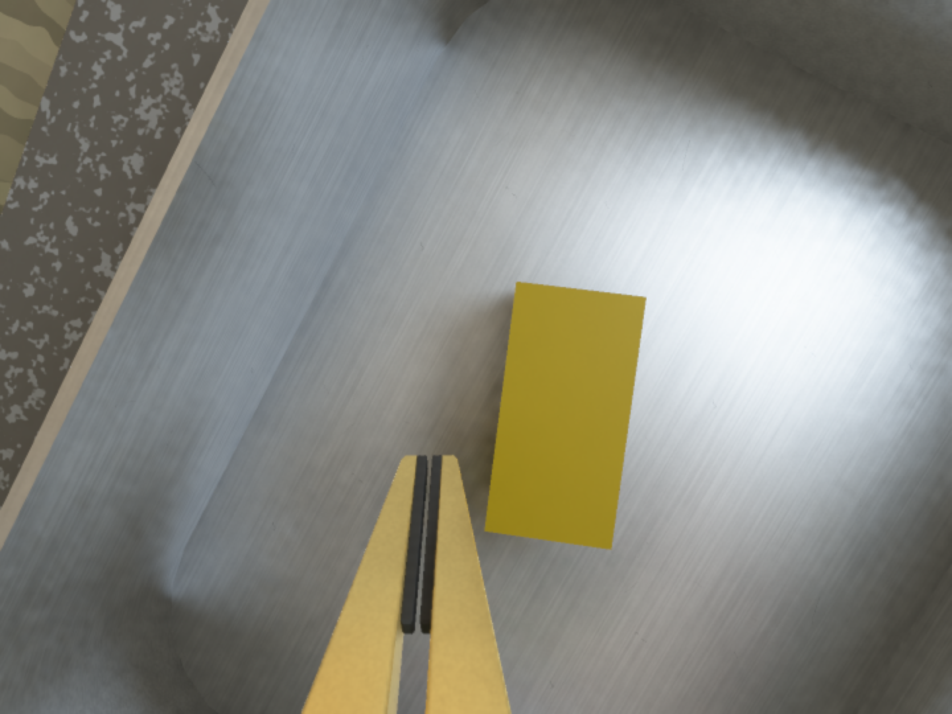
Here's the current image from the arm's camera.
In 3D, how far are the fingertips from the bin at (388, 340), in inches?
The bin at (388, 340) is 2.6 in away.
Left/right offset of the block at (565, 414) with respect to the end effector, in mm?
That's 32 mm right.
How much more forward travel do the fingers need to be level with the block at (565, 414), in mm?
21 mm from the fingertips.
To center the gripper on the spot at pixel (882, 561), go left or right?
Should be right.
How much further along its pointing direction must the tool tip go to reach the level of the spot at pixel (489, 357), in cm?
About 5.7 cm along the axis.
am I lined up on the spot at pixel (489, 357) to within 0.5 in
Nope
